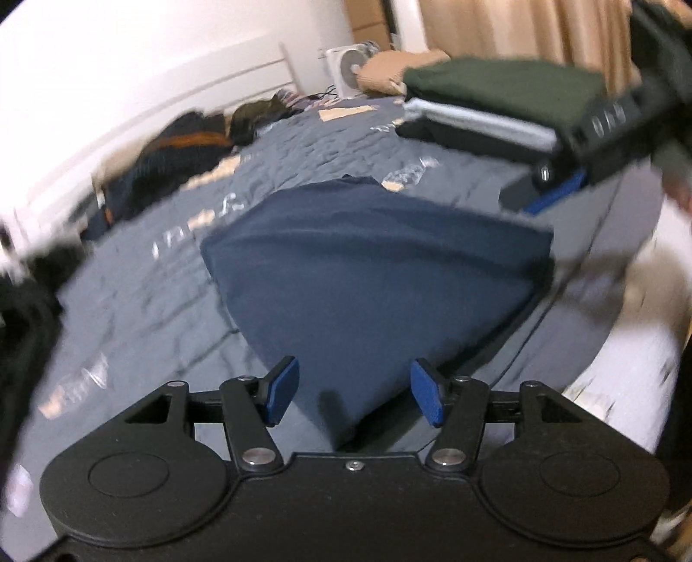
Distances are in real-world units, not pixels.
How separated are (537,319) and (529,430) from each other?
204 mm

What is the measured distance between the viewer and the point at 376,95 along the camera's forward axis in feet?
5.189

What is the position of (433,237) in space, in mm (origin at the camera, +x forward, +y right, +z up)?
(285, 72, 42)

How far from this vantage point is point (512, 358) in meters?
0.218

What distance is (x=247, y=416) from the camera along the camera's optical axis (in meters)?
0.074

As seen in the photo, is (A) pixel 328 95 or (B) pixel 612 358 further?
(A) pixel 328 95

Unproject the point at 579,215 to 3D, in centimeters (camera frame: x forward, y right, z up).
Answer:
(30.3, 26.3, 8.1)

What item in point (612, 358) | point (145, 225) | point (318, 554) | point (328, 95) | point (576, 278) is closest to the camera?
point (318, 554)

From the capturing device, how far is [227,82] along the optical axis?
1.482m

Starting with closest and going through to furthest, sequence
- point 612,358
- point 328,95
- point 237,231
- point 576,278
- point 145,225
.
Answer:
point 612,358, point 576,278, point 237,231, point 145,225, point 328,95

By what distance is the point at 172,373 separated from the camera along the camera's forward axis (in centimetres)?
26.6

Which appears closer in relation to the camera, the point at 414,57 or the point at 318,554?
the point at 318,554

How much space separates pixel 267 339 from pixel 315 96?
2019mm

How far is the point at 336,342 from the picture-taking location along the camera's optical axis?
237 mm

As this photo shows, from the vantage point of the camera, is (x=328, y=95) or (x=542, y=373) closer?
(x=542, y=373)

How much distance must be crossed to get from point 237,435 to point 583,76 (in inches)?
26.15

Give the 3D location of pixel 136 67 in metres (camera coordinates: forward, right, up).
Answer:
(1.153, -1.193, 1.191)

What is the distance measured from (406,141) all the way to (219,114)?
843 millimetres

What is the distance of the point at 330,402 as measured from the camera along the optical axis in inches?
7.98

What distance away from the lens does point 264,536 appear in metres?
0.039

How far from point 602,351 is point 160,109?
77.89 inches

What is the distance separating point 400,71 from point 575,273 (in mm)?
1542

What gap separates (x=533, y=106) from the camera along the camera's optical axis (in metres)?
0.355
